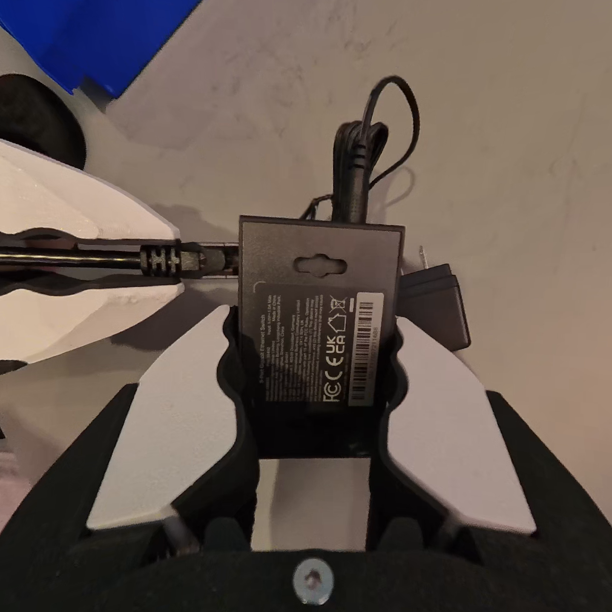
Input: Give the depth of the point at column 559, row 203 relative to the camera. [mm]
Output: 183 mm.
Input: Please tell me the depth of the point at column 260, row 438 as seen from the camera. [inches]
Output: 4.5 in.
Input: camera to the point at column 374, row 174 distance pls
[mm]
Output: 216 mm.
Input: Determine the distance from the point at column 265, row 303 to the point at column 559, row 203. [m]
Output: 0.171 m.
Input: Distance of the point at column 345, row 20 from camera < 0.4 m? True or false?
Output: True.
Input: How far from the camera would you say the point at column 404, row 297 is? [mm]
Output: 157 mm.
